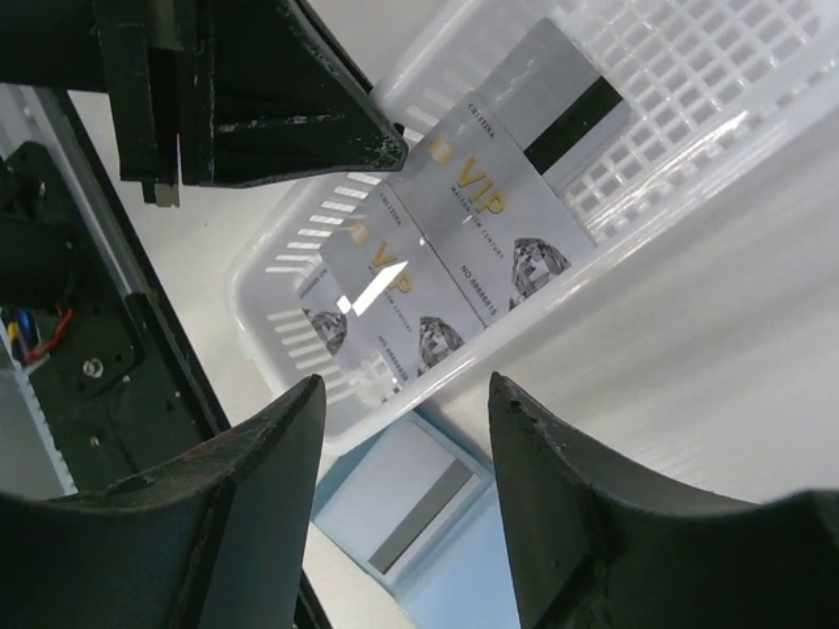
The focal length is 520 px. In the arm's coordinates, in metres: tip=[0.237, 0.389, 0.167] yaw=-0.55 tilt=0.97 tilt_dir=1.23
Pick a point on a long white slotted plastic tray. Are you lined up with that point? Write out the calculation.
Long white slotted plastic tray: pixel (695, 92)
Spot straight below the gripper: (450, 378)
Error right in the image ≈ 0.092 m
Error up in the image ≈ 0.107 m
Image right, in the arm's axes = (cos(yaw), sin(yaw)) = (cos(-0.55), sin(-0.55)) = (0.853, -0.523)
Image up, in the arm's axes = (-sin(yaw), cos(yaw)) = (0.523, 0.853)
Move = error right × image right + error up × image up = 0.092 × (0.853, -0.523) + 0.107 × (0.523, 0.853) = (0.134, 0.043) m
New position = tip + move = (0.237, 0.389) + (0.134, 0.043) = (0.371, 0.432) m
Length of the move = √(0.134² + 0.043²) = 0.141 m
Lined up (within 0.02 m)? 0.141 ≥ 0.02, so no
